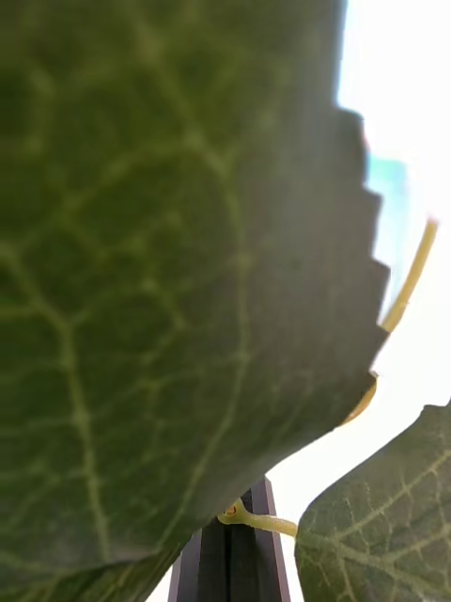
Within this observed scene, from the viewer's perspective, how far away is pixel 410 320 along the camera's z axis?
1.600ft

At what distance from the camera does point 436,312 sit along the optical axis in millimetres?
466

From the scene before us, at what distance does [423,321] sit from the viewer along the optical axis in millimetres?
473

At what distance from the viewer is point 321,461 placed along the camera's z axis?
17.31 inches

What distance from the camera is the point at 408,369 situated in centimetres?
44.3

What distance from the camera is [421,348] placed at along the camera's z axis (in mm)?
449

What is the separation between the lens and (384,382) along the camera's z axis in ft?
1.485

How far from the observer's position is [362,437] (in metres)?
0.424
